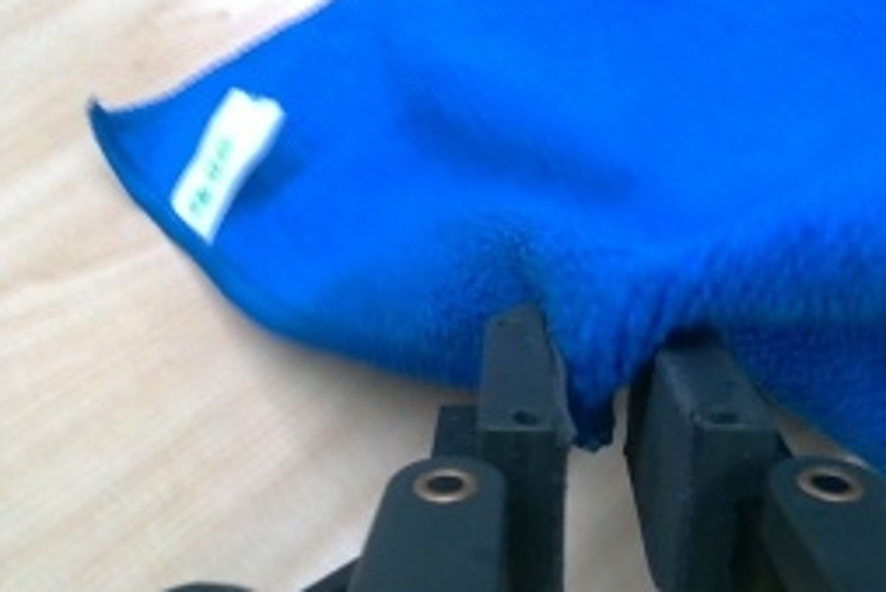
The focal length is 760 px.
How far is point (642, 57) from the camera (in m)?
0.194
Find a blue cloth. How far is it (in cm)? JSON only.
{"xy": [849, 131], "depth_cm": 17.5}
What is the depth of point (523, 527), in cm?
7.7
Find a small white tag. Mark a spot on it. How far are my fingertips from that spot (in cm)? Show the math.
Where the fingertips would meet: at (576, 372), depth ≈ 11.4 cm
Small white tag: at (246, 120), depth ≈ 18.2 cm
Ahead = object depth - fingertip depth = 18.2 - 11.4 = 6.8 cm
Right of the fingertips ≈ -7.3 cm
Down from the fingertips ≈ -5.6 cm
Total distance = sqrt(ahead^2 + right^2 + down^2) = sqrt(6.8^2 + (-7.3)^2 + (-5.6)^2) = 11.4 cm
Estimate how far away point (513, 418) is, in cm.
7.9
